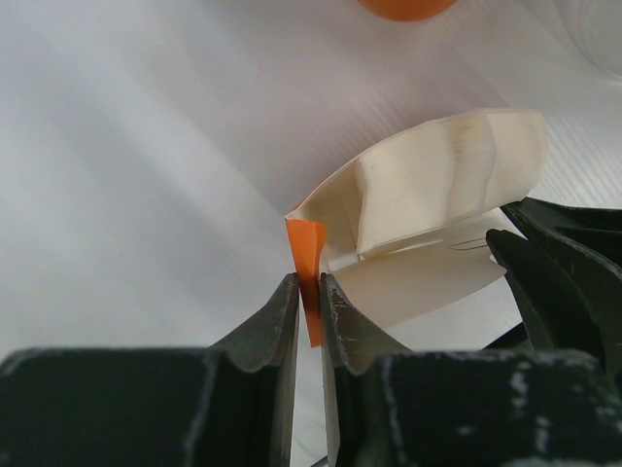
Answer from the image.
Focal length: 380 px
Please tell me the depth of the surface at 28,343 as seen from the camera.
The surface at 28,343 sits 313 millimeters from the camera.
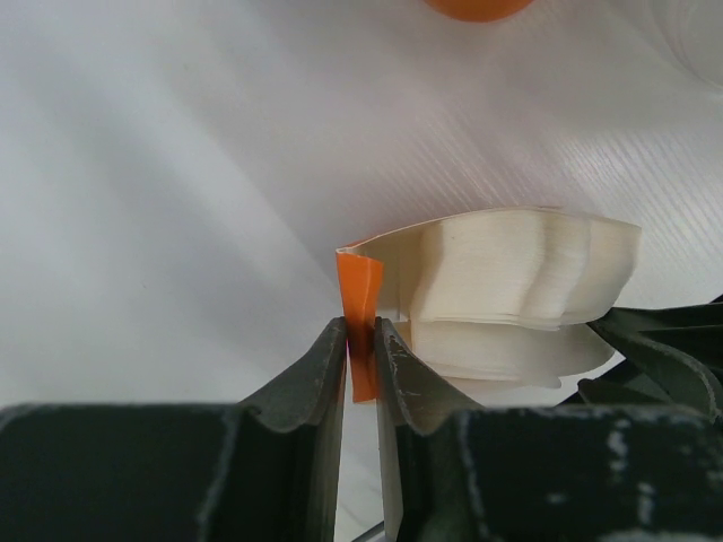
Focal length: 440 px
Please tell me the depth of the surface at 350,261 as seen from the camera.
The surface at 350,261 sits 146 millimeters from the camera.
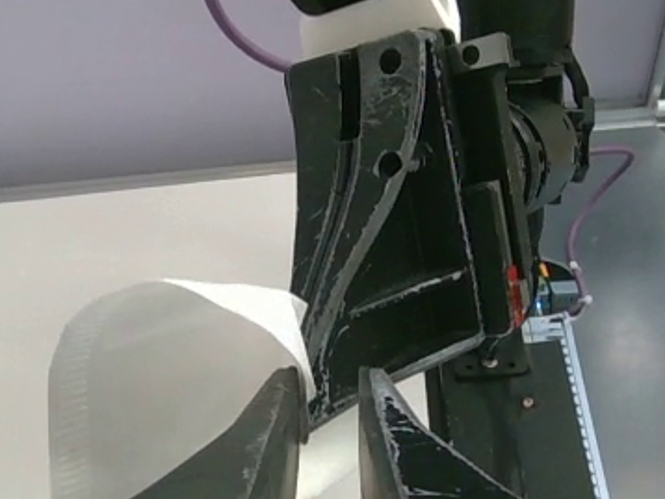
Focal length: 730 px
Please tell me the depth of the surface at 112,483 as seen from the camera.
The surface at 112,483 sits 153 millimeters from the camera.
